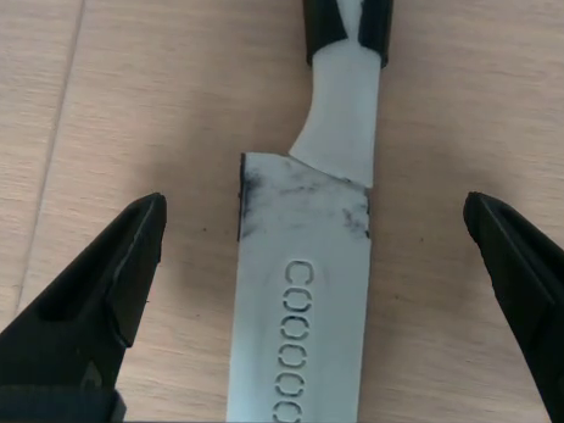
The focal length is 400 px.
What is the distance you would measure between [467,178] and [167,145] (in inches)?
4.99

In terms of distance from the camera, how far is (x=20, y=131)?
0.178 metres

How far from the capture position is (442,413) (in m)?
0.153

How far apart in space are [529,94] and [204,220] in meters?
0.146

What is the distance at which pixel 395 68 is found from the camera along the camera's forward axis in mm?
169

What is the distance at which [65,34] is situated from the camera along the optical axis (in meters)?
0.181

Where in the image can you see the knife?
(308, 287)

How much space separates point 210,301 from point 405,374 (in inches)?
3.26

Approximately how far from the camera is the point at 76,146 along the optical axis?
17.5cm

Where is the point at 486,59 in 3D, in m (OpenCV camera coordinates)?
(0.087, -0.065, 0.167)

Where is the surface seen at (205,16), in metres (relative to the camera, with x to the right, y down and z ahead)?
(-0.034, -0.087, 0.177)

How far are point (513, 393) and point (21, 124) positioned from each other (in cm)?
23.4

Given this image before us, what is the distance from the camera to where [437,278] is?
15.8 cm

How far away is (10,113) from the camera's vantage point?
17.9 centimetres

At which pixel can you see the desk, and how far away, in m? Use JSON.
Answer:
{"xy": [83, 139], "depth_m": 0.176}

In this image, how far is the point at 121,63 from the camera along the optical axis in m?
0.178
